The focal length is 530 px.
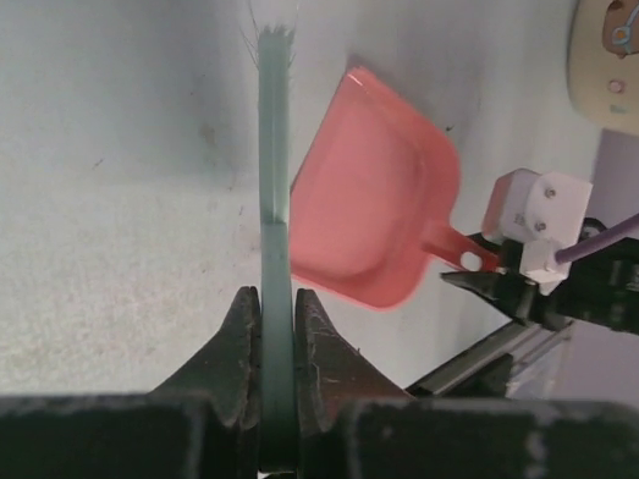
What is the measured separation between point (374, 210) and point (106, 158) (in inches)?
8.38

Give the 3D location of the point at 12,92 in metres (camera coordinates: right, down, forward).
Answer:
(-0.128, -0.062, 0.211)

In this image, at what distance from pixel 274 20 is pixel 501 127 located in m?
0.295

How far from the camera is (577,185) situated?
0.297m

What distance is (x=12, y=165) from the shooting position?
0.718 feet

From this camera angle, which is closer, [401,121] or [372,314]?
[401,121]

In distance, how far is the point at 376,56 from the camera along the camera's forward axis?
0.361 metres

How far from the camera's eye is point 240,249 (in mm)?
323

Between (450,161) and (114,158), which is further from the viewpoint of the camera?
(450,161)

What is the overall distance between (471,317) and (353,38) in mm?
353

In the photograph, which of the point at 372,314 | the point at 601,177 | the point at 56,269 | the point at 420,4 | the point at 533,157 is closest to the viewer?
the point at 56,269

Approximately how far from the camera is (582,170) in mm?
693

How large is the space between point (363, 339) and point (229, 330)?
13.91 inches

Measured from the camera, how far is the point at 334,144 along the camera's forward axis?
0.356 m

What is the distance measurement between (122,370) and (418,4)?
314 mm

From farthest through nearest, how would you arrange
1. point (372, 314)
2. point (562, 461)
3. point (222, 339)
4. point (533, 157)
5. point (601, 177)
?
point (601, 177)
point (533, 157)
point (372, 314)
point (222, 339)
point (562, 461)

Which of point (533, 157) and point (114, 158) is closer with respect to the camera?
point (114, 158)

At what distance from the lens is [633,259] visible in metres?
0.332

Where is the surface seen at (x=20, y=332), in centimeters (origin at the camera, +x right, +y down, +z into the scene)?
(-14.3, 4.4, 24.1)

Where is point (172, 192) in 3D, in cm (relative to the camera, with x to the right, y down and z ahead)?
(-7.9, -2.5, 27.8)

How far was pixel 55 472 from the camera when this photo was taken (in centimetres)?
3.0

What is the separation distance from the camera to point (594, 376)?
83.1 cm

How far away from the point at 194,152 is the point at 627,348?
75.4 cm
